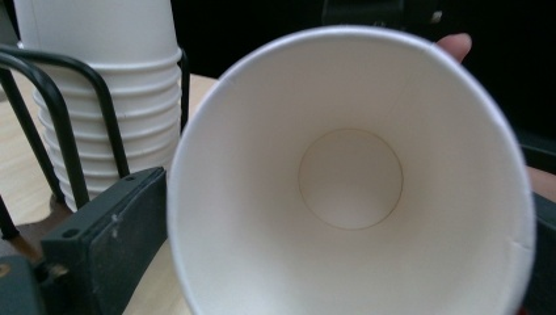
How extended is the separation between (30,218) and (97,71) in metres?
0.141

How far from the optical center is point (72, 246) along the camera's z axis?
0.050m

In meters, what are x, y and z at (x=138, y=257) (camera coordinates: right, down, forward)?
(-0.034, 0.025, 0.070)

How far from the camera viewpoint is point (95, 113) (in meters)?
0.159

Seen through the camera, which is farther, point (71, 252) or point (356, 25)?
point (356, 25)

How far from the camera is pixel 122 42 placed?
149 millimetres

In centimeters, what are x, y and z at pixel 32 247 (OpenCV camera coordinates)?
(-15.4, 5.7, 17.7)

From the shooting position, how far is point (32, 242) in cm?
18.0

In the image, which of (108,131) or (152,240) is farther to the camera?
(108,131)

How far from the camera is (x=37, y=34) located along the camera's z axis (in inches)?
5.53

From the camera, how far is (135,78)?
0.160 meters

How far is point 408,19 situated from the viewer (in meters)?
0.156

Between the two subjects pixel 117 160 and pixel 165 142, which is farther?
pixel 165 142

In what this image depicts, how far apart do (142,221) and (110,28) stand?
0.122 meters

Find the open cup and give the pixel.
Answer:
(348, 177)

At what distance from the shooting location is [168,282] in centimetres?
18.2

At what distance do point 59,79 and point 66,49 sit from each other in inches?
0.65

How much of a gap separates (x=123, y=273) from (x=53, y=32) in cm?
13.8
